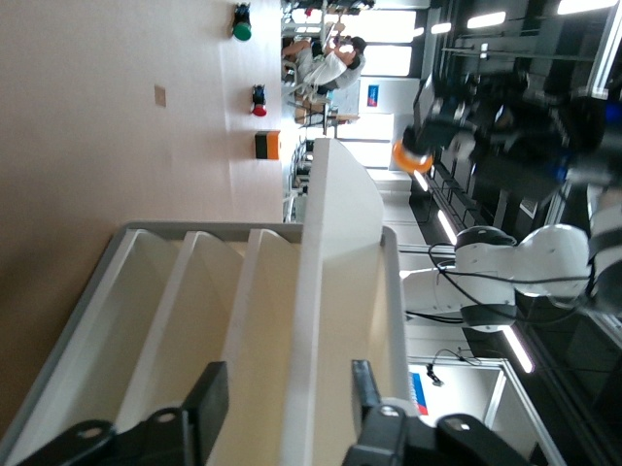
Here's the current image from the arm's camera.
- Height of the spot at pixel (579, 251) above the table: 58.1 cm
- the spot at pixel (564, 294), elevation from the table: 56.6 cm
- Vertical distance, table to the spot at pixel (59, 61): 0.0 cm
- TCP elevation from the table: 21.0 cm
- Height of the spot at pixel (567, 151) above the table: 44.7 cm
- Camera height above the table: 22.7 cm
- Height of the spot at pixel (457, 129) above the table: 35.2 cm
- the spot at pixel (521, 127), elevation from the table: 40.7 cm
